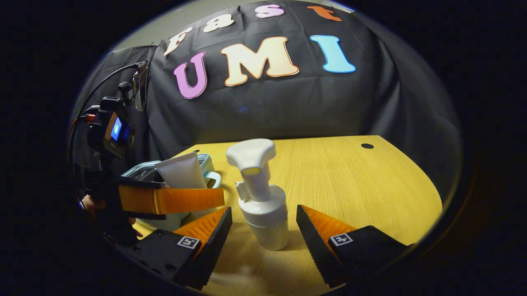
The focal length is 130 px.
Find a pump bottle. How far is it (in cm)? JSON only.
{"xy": [263, 205], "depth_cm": 10.3}
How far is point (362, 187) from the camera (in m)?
0.241
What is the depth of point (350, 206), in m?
0.204
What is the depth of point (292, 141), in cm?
61.0
